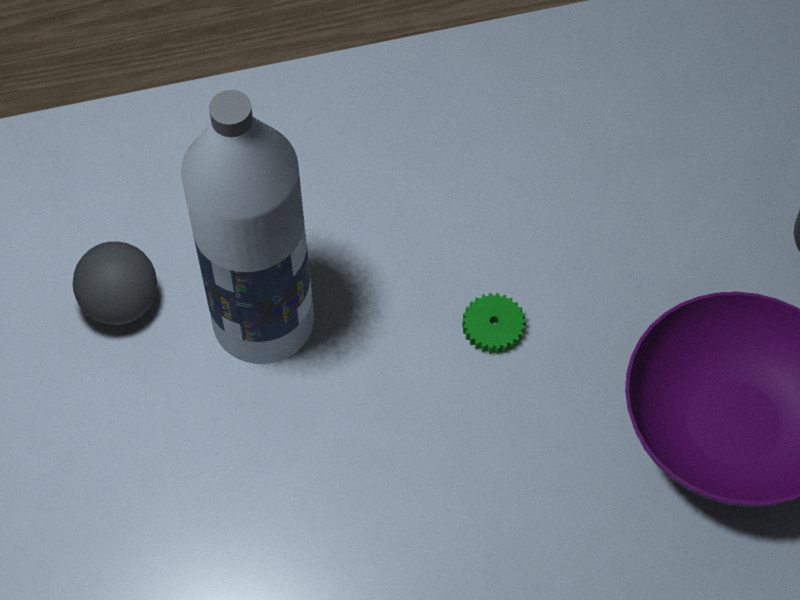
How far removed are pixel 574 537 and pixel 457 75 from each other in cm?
47.1

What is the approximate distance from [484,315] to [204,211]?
1.015ft

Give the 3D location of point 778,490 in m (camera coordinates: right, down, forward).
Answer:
(0.305, 0.153, 1.380)

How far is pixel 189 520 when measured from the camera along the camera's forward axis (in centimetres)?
139.3

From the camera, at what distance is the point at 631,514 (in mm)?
1393

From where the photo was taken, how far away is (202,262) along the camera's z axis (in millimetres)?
1354

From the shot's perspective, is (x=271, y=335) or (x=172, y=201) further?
(x=172, y=201)

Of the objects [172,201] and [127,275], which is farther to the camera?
[172,201]

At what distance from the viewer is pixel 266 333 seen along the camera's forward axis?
1.42 meters

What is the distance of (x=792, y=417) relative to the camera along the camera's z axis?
142.9cm

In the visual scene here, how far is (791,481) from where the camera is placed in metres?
1.39

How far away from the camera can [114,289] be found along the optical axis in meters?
1.43

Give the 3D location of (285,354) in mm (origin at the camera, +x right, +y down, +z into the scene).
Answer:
(-98, 46, 1460)

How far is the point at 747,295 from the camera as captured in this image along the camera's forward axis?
4.692 ft

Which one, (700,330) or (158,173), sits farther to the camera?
(158,173)

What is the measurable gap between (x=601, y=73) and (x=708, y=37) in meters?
0.11

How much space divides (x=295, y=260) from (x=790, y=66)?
1.820 ft
